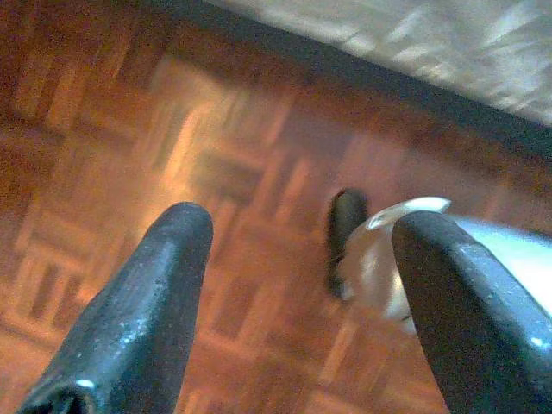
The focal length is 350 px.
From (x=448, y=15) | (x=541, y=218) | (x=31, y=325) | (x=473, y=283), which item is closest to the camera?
(x=473, y=283)

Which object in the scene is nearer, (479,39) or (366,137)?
(479,39)

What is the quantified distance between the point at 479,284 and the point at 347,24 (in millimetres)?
383

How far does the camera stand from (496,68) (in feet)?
1.210

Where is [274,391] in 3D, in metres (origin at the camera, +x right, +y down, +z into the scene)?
(-0.001, 0.368, 0.689)

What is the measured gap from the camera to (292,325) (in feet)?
2.218

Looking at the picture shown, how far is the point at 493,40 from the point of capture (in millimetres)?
333

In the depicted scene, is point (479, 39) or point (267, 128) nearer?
point (479, 39)

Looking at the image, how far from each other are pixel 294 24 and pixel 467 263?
407 mm

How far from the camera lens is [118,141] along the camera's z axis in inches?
27.46

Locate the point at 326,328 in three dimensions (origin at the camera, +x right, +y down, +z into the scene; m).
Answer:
(0.099, 0.236, 0.673)

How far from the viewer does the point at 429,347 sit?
3.23 inches

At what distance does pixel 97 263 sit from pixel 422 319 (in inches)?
29.30

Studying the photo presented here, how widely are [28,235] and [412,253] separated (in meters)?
0.850

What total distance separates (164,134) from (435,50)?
0.504m

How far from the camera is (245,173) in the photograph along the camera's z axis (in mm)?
673

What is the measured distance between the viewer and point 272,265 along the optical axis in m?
0.674

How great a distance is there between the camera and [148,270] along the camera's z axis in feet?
0.212

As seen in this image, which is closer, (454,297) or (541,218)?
(454,297)

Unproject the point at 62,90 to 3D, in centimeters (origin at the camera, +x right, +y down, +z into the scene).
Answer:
(-43.5, -23.9, 70.4)

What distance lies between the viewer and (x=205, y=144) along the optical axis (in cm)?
67.6

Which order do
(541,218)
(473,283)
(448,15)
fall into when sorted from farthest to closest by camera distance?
(541,218) → (448,15) → (473,283)

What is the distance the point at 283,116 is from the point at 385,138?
19.7 cm
